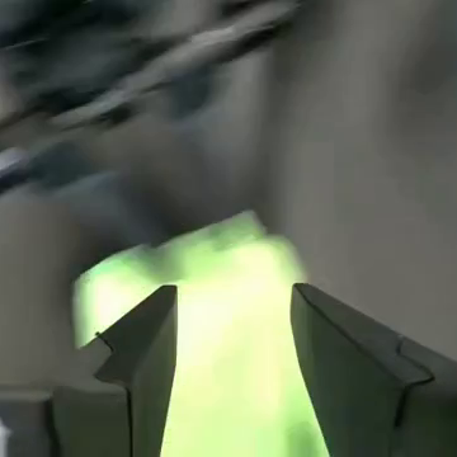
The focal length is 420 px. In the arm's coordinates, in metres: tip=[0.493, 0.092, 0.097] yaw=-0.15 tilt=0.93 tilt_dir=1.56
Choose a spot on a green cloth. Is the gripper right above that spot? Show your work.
Green cloth: at (240, 408)
Where the gripper would land: (255, 381)
Gap right in the picture ≈ -0.007 m
Gap up in the picture ≈ -0.011 m
Picture right, in the arm's axes = (cos(yaw), sin(yaw)) = (cos(-0.15), sin(-0.15)) = (0.989, -0.149)
Picture up, in the arm's axes = (-sin(yaw), cos(yaw)) = (0.149, 0.989)
Move = gap right · picture right + gap up · picture up = -0.007 · (0.989, -0.149) + (-0.011) · (0.149, 0.989) = (-0.009, -0.010) m
Goal = tip + move = (0.493, 0.092) + (-0.009, -0.010) = (0.484, 0.082) m
Distance to move = √((-0.009)² + (-0.010)²) = 0.013 m
Lined up (within 0.02 m)? 0.013 < 0.02, so yes
